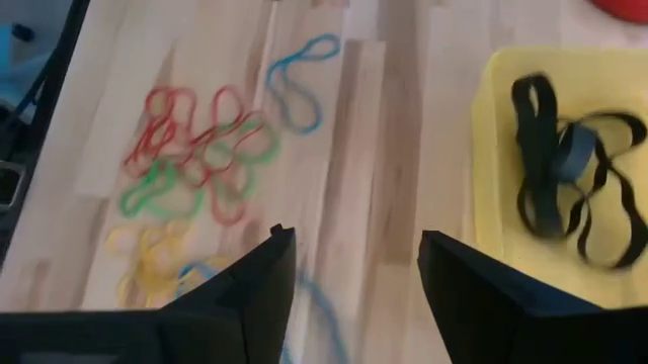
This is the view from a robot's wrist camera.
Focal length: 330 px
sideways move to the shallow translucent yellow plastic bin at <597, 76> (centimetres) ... 25.0 right
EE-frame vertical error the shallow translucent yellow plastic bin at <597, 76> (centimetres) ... 4.2 up
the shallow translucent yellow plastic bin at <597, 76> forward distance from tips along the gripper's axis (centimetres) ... 24.0
